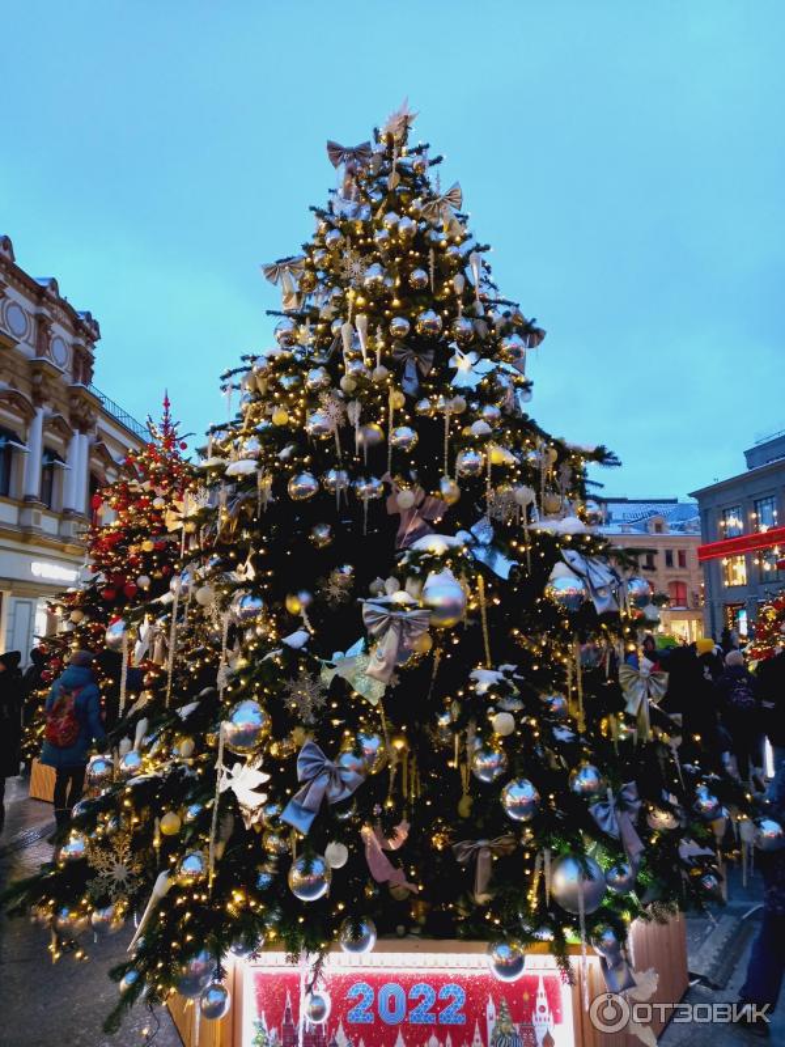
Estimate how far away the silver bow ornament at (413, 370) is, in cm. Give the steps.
Edges: (411, 347), (412, 397)
Real span ≈ 31.1 cm
Span in pixels = sqrt((412 - 411)^2 + (397 - 347)^2) = 50 px
Focal length ≈ 660 px
Depth = focal length * real span / span in pixels = 660 * 31.1 / 50 = 410.5 cm
